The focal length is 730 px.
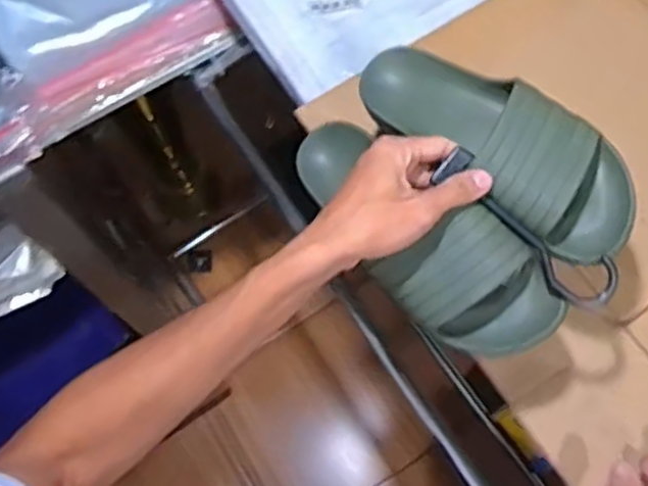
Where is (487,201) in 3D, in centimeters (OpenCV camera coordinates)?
(12.4, -3.1, 54.7)

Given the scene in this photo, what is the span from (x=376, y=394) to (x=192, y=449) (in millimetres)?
426

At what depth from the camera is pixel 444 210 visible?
520 millimetres

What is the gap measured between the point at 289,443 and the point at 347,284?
0.45m

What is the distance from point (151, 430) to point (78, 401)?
0.05 metres

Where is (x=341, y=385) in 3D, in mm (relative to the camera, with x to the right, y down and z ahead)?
(40, 324, 1659)

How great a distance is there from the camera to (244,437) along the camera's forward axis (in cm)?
164.8

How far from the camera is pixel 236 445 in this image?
1648 millimetres

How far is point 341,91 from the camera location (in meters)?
0.77

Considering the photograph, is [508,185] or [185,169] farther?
[185,169]

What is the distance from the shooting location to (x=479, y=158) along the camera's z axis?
0.55 m

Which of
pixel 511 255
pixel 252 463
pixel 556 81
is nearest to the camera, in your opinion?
pixel 511 255

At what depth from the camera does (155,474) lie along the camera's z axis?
1618mm

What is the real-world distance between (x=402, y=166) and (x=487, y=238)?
85 millimetres

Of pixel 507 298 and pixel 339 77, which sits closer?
pixel 507 298

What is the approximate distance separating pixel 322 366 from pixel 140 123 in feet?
2.24

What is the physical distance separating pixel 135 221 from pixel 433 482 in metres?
0.93

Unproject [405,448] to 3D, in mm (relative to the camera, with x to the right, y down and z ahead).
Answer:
(181, 455, 1609)

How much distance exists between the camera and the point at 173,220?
183.6 centimetres

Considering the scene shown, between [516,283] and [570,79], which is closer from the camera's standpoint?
[516,283]

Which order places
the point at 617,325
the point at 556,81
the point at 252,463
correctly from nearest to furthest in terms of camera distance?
the point at 617,325, the point at 556,81, the point at 252,463

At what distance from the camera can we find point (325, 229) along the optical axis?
0.50 meters

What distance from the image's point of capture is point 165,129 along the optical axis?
1.70 m
